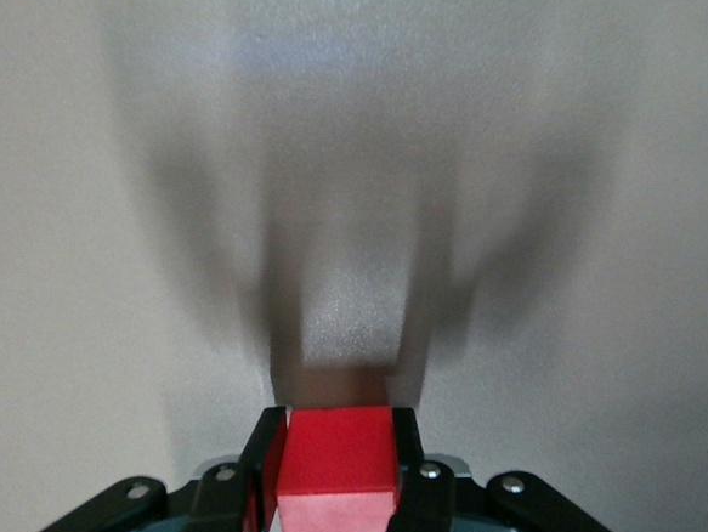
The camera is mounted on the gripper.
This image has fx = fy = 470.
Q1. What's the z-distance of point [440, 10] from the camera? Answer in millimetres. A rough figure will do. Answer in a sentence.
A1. Point [440, 10] sits 120 millimetres from the camera.

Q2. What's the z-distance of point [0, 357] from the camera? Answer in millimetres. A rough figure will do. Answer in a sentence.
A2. Point [0, 357] sits 165 millimetres from the camera.

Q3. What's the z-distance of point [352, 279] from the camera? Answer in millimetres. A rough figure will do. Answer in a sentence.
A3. Point [352, 279] sits 149 millimetres from the camera.

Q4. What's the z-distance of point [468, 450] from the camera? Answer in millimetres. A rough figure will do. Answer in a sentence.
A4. Point [468, 450] sits 174 millimetres from the camera.

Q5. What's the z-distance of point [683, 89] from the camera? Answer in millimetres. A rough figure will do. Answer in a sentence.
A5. Point [683, 89] sits 125 millimetres from the camera.

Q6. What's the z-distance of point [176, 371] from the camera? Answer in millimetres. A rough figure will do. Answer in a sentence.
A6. Point [176, 371] sits 165 millimetres from the camera.

